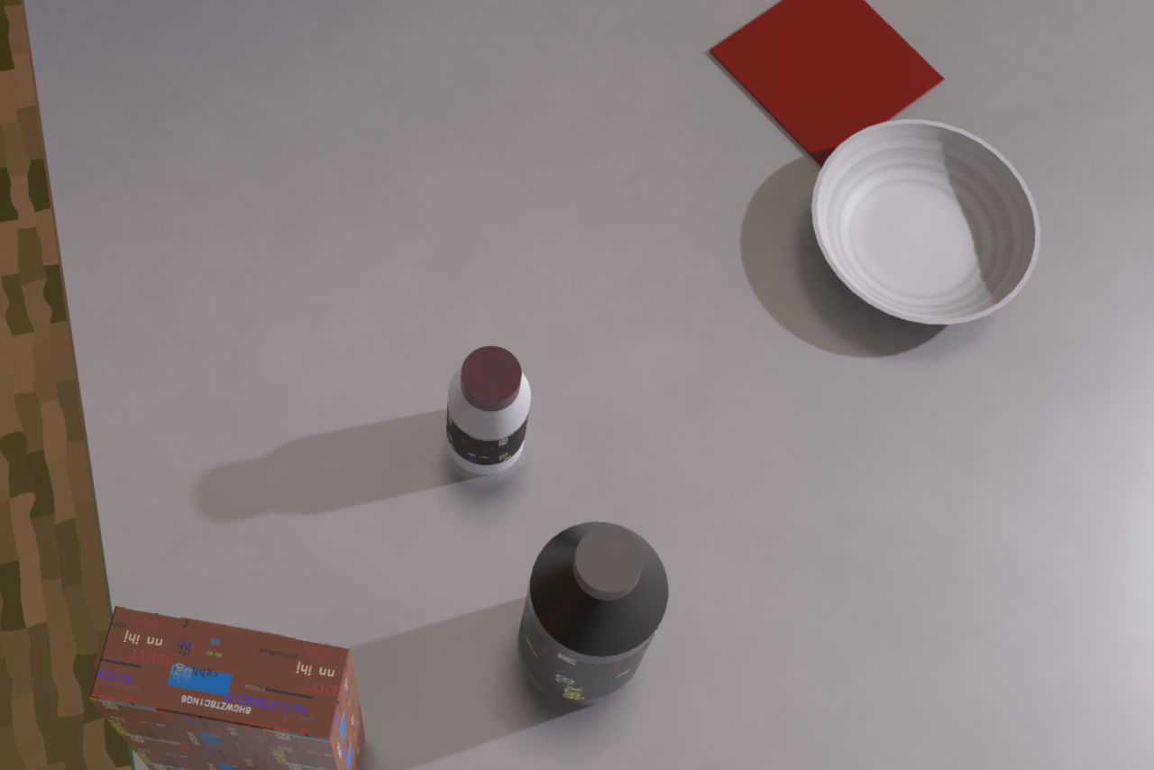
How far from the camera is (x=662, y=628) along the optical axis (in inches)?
34.08

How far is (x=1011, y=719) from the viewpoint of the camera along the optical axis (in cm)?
86.3

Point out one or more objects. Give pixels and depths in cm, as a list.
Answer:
- tile (826, 69): 100.8 cm
- box (227, 696): 64.7 cm

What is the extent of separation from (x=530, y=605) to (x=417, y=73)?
0.370m

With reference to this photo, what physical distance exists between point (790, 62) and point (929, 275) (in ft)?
0.524

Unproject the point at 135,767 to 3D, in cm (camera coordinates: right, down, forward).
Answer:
(-21.7, 18.8, 81.5)

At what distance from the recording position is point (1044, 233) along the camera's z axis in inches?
38.56

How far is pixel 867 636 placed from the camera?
2.866ft

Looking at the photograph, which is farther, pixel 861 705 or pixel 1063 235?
pixel 1063 235

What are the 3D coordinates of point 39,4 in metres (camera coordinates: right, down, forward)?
(-0.318, -0.225, 0.981)

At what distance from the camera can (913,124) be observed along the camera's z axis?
96.8 centimetres

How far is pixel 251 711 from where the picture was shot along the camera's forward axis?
645mm

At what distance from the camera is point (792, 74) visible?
39.54 inches

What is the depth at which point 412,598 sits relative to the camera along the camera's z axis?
860mm

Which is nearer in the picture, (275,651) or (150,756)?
(275,651)

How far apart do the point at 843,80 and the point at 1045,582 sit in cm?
32.5

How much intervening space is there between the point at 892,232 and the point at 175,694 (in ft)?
1.679
